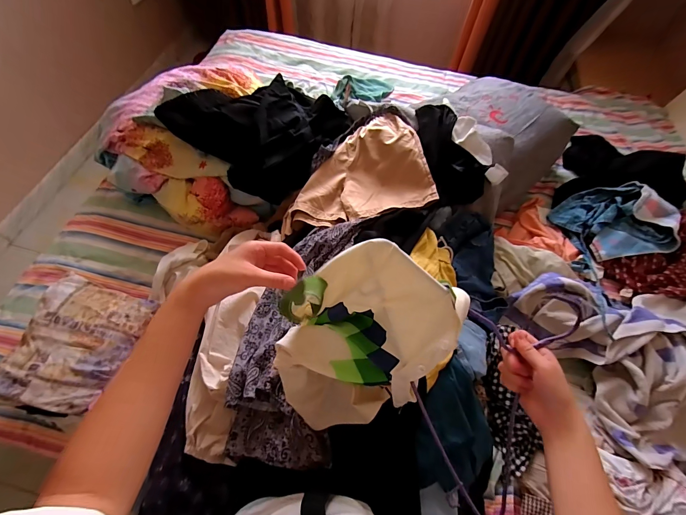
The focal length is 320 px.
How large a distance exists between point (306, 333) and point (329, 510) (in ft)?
0.693

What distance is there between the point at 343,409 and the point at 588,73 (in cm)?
251.5

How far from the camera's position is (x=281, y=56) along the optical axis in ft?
4.728

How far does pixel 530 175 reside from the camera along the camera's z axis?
1.038 metres

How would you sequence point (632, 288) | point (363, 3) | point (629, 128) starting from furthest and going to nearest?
1. point (363, 3)
2. point (629, 128)
3. point (632, 288)

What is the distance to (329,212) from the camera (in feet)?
2.790

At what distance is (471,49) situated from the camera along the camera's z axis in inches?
68.18

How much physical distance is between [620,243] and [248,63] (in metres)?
1.554

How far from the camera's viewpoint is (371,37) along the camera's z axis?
204.1cm

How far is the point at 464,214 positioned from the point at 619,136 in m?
0.980

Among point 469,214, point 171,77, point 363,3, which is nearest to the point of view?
point 469,214

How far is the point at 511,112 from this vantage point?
1042mm

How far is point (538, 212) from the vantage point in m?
1.074

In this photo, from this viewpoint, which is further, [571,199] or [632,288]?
[571,199]

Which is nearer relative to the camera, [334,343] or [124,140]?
[334,343]

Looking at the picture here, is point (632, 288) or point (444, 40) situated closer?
point (632, 288)

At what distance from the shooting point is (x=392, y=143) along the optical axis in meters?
0.850

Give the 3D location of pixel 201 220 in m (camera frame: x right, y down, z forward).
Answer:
(-0.416, -0.108, 0.926)

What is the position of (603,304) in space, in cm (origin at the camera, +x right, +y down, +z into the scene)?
(69.3, 12.5, 83.8)

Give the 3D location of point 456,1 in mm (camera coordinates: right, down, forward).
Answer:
(649, -1465, 1805)

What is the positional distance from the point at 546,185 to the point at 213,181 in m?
1.151

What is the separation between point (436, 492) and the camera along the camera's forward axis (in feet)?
1.953

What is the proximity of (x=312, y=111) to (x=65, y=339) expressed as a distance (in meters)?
0.820
